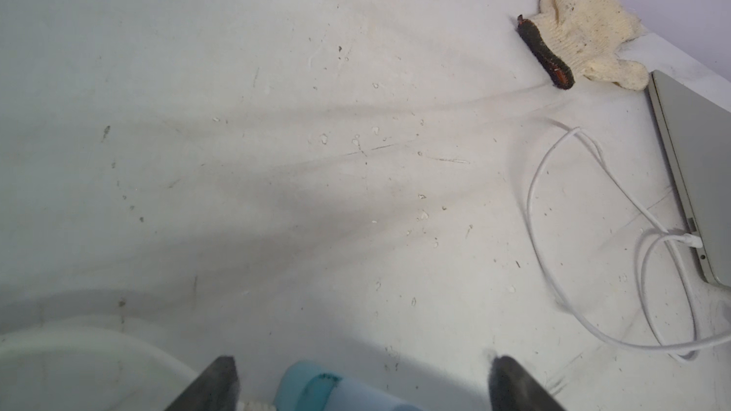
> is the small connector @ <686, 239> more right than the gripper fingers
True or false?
True.
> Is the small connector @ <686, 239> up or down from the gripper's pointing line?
Down.
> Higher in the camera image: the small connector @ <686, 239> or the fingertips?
The small connector @ <686, 239>.
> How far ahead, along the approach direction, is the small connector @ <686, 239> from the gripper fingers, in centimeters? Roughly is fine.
17 cm forward.
